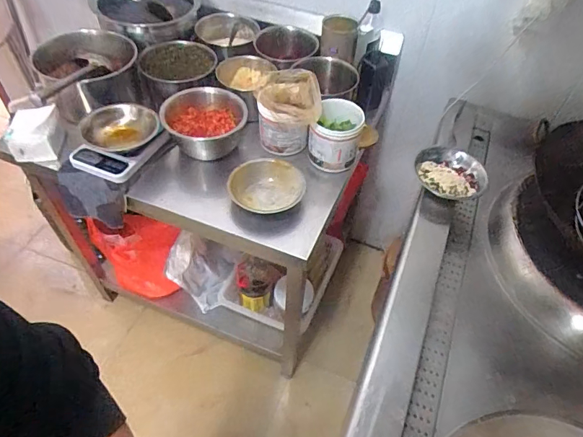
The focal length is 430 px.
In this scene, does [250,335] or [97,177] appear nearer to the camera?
[97,177]

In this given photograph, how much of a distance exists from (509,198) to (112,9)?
1.217m

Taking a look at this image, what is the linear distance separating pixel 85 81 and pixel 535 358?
1117 mm

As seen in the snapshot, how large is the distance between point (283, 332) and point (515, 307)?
28.98 inches

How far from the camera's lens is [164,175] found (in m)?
1.058

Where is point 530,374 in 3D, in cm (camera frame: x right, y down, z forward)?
(44.5, 29.1, 76.9)

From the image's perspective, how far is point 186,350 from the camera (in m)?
1.506

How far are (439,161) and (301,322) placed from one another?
2.147 feet

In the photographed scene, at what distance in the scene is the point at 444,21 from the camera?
1.156 m

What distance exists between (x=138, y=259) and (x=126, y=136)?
0.589 meters

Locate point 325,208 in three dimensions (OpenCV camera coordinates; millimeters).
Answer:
(77, -23, 957)

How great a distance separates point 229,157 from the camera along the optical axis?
105.3cm

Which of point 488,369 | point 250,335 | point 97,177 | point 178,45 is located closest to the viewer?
point 488,369

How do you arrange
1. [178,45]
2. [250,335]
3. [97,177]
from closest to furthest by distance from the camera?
[97,177]
[178,45]
[250,335]

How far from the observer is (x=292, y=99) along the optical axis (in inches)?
40.88

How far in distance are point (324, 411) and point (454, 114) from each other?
102.3 cm

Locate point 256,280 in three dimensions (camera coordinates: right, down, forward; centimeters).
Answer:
(-11.0, 19.8, 135.4)

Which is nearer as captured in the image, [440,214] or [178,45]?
[440,214]

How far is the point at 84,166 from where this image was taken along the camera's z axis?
0.994 meters

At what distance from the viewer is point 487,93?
1.143 m

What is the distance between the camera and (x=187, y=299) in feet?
4.765

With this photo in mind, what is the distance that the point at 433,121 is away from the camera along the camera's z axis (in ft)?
4.609

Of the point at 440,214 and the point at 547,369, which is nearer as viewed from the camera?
the point at 547,369
